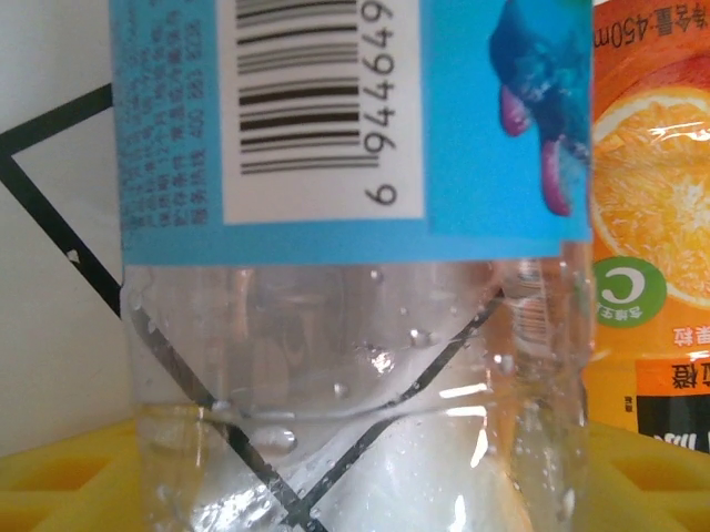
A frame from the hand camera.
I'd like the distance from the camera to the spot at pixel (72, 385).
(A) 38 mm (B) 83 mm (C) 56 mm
B

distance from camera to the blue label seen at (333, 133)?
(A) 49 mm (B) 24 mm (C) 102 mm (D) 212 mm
A

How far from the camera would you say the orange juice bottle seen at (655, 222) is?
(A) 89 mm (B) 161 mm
A

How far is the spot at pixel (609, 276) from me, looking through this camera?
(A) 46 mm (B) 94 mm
B

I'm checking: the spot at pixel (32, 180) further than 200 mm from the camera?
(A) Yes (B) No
B

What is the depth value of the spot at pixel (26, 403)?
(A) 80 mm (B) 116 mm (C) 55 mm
A

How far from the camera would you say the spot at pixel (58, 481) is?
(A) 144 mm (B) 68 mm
B

